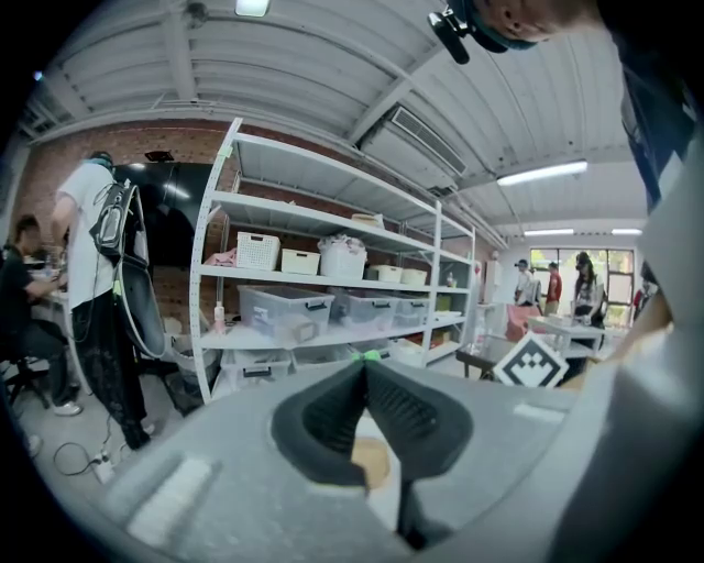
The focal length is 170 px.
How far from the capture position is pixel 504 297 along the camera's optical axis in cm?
411.7

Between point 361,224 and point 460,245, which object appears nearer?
point 361,224

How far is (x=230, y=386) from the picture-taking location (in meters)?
0.767

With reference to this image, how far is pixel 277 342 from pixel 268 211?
2.735 ft

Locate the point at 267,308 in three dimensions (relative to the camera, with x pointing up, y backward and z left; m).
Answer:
(-0.170, -0.902, 0.532)

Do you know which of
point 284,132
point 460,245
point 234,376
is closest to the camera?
point 234,376

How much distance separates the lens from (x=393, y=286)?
1.380 m

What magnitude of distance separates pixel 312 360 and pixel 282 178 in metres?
1.624

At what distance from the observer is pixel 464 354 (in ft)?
2.839

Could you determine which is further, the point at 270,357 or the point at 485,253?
the point at 485,253

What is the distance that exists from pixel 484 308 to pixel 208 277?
424.7cm

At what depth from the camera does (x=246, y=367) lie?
2.592 ft

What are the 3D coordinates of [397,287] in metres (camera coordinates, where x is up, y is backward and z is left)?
(-0.068, -1.410, -0.339)

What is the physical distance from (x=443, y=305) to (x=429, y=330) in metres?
0.733

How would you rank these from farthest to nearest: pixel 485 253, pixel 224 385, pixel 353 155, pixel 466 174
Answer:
pixel 485 253, pixel 466 174, pixel 353 155, pixel 224 385

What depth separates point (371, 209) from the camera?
185.5 cm

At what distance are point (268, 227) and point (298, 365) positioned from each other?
1.195m

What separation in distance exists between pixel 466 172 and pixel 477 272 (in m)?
1.643

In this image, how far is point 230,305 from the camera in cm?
126.8

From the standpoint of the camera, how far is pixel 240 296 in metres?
1.049

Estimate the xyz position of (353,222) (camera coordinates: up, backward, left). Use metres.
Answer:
(0.405, -1.142, 0.033)

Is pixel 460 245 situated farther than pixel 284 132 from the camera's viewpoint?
Yes

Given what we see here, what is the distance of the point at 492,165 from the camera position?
1.768 m
